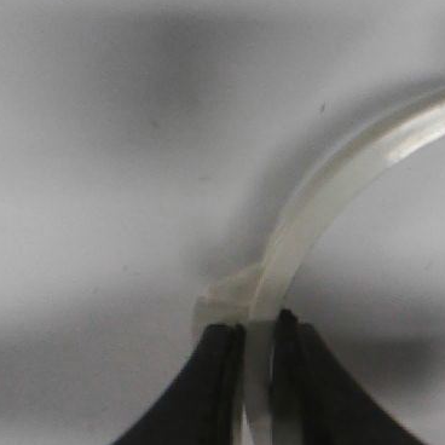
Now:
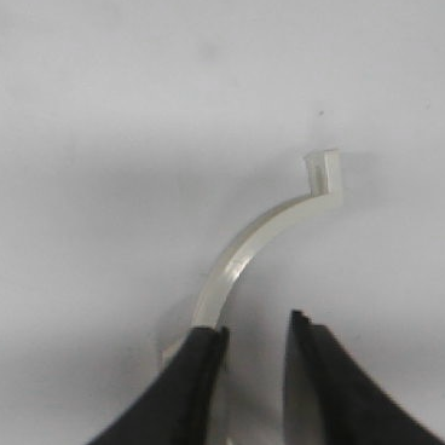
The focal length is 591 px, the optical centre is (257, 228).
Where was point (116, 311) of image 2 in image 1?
[77, 232]
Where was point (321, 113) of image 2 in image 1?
out of view
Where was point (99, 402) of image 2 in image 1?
[61, 358]
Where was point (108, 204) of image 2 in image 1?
[51, 69]
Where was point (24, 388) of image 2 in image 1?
out of view
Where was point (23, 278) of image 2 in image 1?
out of view
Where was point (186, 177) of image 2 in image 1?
[172, 24]
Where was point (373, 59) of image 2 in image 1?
out of view
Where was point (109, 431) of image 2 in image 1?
on the gripper
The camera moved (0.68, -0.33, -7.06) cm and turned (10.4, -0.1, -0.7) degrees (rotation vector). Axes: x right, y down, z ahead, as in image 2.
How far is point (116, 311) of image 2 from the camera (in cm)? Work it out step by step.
Same point in image 1: (77, 232)
Lens distortion: small
With the camera's turn undone = (77, 232) rotated by (-10.4, 0.1, 0.7) degrees = (74, 338)
Shift in x = 74 - 116 = -42 px
Pixels from centre = 74 - 257 = -183 px
Depth = (focal length * move right - pixels from centre * move ahead) / shift = (591 * 0.68 - (-183) * (-7.06)) / (-42) = (401.88 - 1291.98) / (-42) = -890.1 / (-42) = 21.2 cm
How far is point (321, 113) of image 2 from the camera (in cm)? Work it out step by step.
Same point in image 1: out of view, so can't triangulate
Depth: about 22.6 cm
